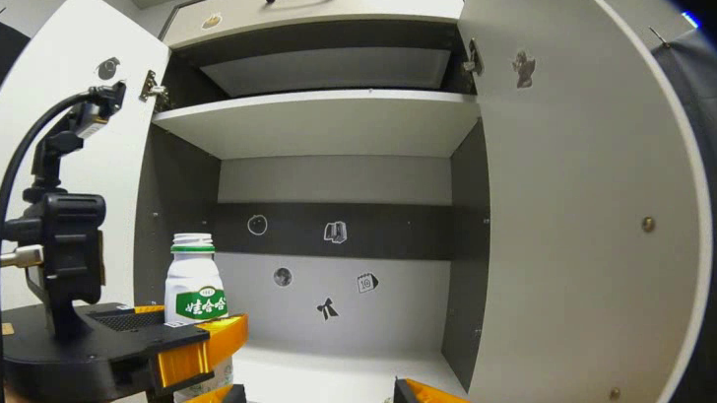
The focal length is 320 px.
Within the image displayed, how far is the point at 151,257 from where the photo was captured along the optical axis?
1.327ft

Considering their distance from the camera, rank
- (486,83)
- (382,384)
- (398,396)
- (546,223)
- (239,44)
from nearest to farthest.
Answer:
(398,396)
(546,223)
(486,83)
(382,384)
(239,44)

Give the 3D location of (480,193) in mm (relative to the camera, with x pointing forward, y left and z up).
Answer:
(420, -171, 17)

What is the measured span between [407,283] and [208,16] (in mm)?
673

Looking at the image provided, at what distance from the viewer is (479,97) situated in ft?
1.183

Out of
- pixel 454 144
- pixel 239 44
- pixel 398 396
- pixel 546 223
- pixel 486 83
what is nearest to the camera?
pixel 398 396

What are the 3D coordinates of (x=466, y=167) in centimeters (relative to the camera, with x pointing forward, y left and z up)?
(50.1, -18.0, 6.7)

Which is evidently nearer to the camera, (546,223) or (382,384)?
(546,223)

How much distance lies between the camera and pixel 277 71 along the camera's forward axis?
1.880 feet

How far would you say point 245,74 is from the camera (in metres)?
0.574

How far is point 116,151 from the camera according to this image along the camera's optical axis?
12.87 inches

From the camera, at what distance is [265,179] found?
63.6cm

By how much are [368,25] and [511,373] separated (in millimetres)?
539

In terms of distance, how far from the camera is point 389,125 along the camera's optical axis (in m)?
0.488

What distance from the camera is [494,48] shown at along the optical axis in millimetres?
288

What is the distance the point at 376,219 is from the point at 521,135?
0.381 metres

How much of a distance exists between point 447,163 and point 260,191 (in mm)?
390

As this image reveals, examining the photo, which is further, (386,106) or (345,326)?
(345,326)

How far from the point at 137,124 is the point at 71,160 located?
135 mm

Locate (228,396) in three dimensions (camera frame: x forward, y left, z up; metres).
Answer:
(0.108, 0.057, -0.100)

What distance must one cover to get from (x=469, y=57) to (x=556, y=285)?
0.346m

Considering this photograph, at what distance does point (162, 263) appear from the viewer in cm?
43.3

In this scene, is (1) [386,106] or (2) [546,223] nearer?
(2) [546,223]
